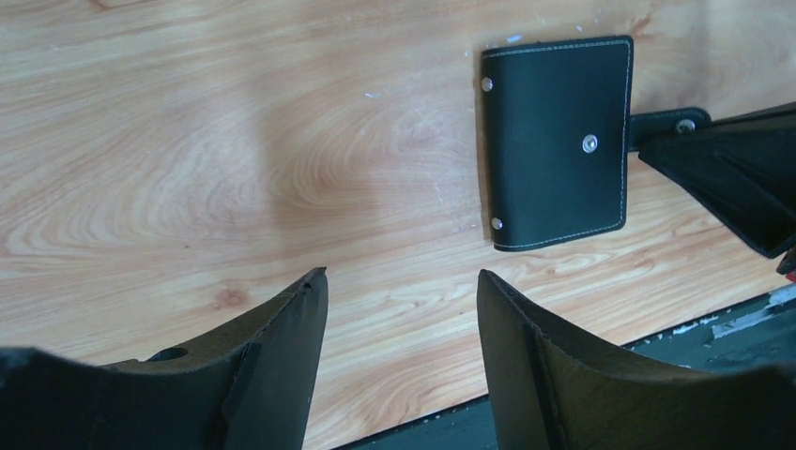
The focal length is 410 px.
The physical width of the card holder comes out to 0.078m.
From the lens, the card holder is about 0.201m away.
